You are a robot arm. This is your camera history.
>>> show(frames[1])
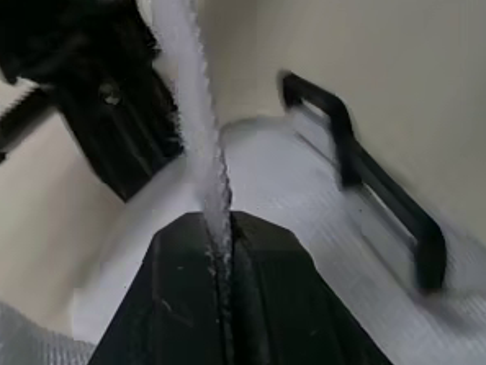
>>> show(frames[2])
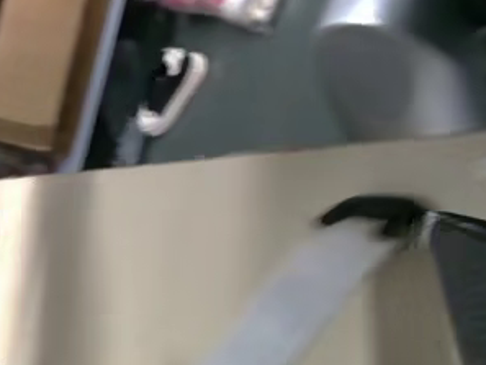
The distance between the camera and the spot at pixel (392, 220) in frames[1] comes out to 5.4 inches.
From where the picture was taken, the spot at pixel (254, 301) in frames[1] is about 2.8 inches away.
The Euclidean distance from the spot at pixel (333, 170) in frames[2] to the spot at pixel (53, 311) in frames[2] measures 6.8 inches.
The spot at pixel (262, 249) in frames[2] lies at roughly 7.6 inches from the camera.
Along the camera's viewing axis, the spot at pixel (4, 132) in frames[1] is 8.2 inches out.
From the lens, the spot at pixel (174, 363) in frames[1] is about 2.4 inches away.
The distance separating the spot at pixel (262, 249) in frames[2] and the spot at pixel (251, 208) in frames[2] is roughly 0.6 inches.
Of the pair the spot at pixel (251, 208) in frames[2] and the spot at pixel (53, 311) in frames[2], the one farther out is the spot at pixel (53, 311) in frames[2].
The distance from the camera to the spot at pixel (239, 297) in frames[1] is 3.0 inches.
